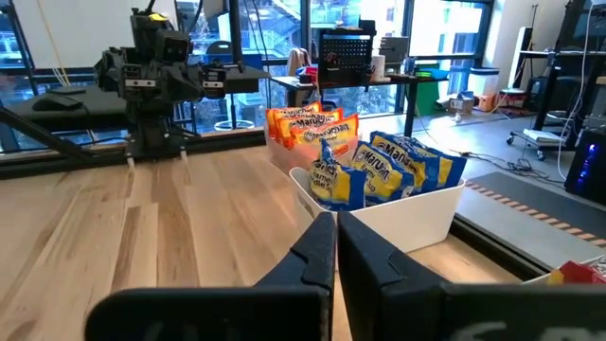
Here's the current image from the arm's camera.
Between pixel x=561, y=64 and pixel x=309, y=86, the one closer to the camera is pixel x=309, y=86.
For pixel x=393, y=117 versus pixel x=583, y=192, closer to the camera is pixel x=583, y=192.
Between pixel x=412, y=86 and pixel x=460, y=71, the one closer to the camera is pixel x=412, y=86.
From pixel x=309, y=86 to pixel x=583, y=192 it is 7 feet.
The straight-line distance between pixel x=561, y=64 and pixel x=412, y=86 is 5 feet.
